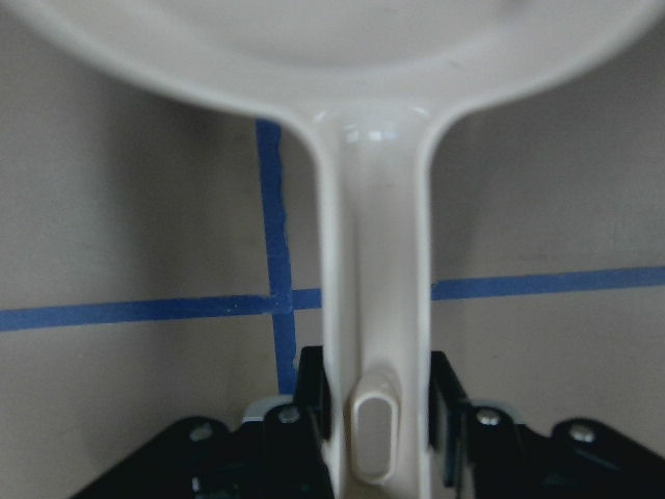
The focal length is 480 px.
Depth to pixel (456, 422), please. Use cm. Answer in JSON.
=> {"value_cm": 11.0}
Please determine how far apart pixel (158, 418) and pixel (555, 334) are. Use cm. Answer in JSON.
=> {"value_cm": 18.6}
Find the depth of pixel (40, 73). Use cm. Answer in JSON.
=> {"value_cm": 17.3}
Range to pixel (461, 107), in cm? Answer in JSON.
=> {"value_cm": 18.7}
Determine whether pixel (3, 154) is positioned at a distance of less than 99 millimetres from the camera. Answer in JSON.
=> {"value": false}
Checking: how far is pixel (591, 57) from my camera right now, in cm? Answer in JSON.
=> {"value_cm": 18.9}
